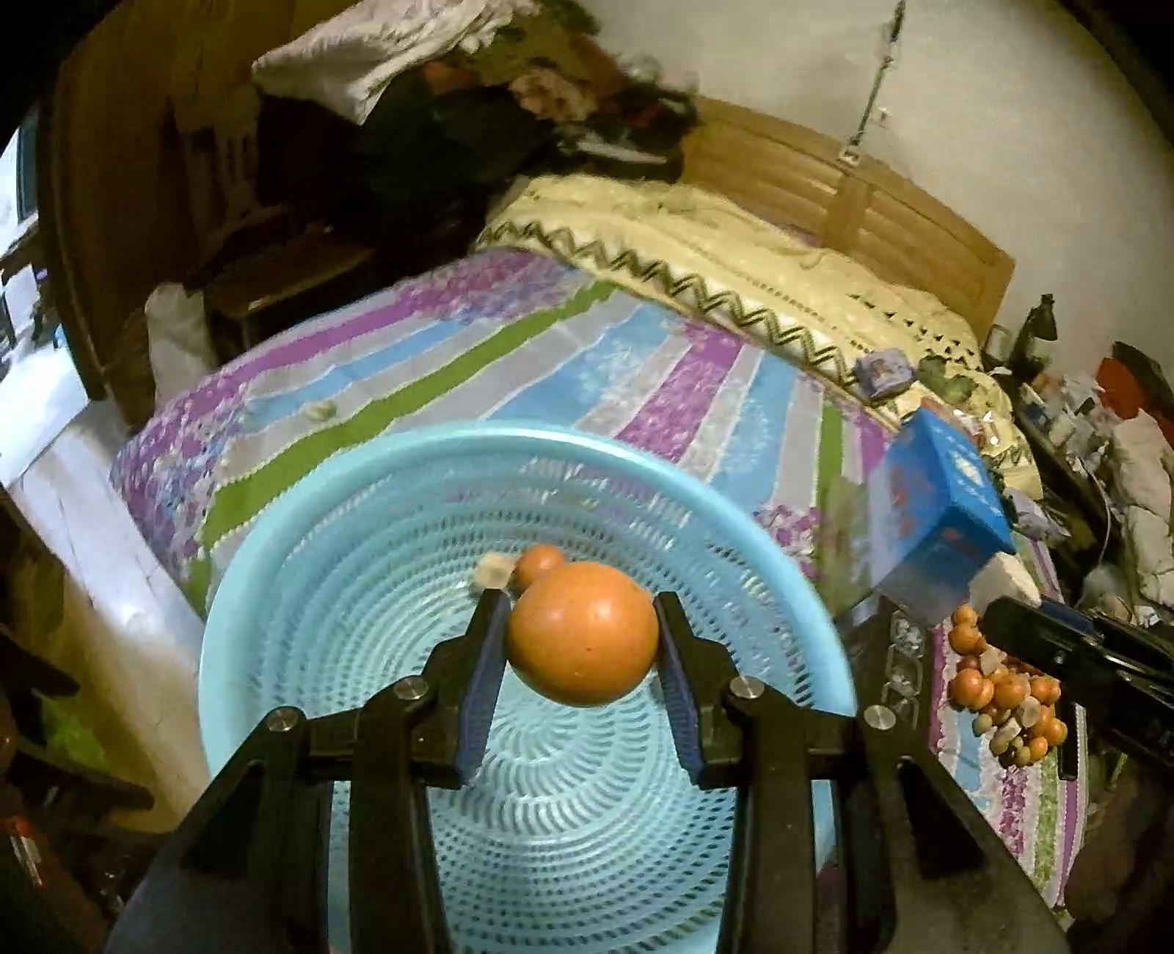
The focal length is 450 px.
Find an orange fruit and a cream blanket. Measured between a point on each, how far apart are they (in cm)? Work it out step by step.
Orange fruit: at (584, 635), depth ≈ 9.3 cm
Cream blanket: at (734, 249), depth ≈ 95.7 cm
Difference across the image ≈ 72.2 cm
Depth difference = 95.7 − 9.3 = 86.4 cm
Distance = √(difference across the image² + depth difference²) = √(72.2² + 86.4²) = 112.6 cm
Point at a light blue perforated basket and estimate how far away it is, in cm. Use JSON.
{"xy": [293, 550], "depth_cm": 21.2}
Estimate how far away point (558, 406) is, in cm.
50.7
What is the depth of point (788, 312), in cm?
77.4
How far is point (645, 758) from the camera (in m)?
0.267
